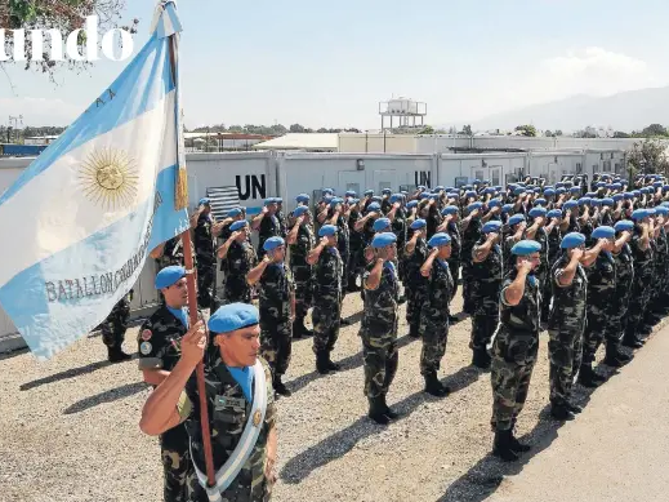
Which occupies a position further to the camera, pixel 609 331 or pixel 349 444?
pixel 609 331

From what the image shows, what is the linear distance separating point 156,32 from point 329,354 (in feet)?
20.3

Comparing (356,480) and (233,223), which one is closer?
(356,480)

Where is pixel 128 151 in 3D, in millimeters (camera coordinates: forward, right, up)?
(2921, -904, 437)

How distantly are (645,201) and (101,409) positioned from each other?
1316 cm

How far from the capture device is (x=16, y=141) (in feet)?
74.2

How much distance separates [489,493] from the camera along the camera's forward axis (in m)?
5.31

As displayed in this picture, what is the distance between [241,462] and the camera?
3.26 meters

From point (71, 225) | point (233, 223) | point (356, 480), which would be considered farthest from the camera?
point (233, 223)

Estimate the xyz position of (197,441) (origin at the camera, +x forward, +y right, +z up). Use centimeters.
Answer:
(338, -70, -98)

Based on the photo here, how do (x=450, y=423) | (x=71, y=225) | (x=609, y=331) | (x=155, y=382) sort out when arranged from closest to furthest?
1. (x=71, y=225)
2. (x=155, y=382)
3. (x=450, y=423)
4. (x=609, y=331)

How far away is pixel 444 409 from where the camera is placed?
23.2 feet

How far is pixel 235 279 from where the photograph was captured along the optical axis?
981cm

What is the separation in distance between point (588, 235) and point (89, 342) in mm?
8545

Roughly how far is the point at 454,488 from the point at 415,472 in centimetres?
42

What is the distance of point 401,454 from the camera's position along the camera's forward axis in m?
6.07

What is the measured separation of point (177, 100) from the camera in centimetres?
307

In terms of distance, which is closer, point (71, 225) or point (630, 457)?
point (71, 225)

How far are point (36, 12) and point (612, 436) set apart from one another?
946cm

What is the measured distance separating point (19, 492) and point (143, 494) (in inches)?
42.3

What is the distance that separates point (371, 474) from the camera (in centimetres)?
574

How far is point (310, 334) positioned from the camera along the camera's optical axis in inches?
399

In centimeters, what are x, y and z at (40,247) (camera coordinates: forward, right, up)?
(266, -116, 2)
